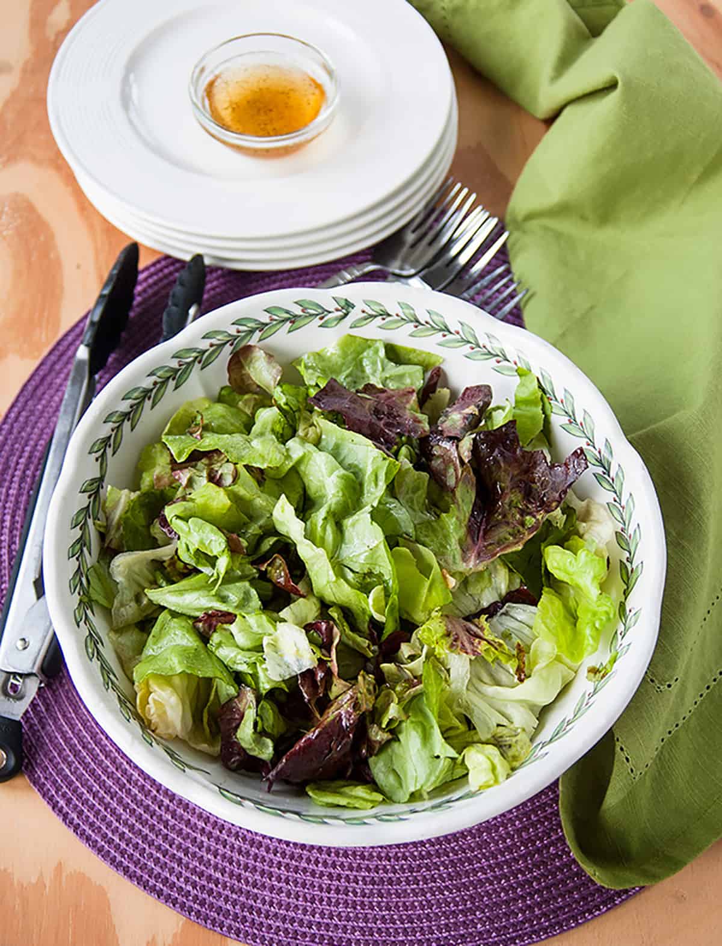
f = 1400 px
<question>Planning a pinch grasp on the small glass bowl seen at x=264, y=58: how wide is it? Round it.</question>
<answer>3 inches</answer>
<question>Planning a pinch grasp on the stainless steel utensil seen at x=416, y=236: how wide is it? Round it.</question>
<answer>1 inch</answer>
<question>Planning a pinch grasp on the white ceramic salad bowl seen at x=465, y=363: how wide is it? Round it.</question>
<answer>11 inches</answer>
<question>Planning a pinch grasp on the salad greens: how wide is it? Round it.</question>
<answer>9 inches</answer>
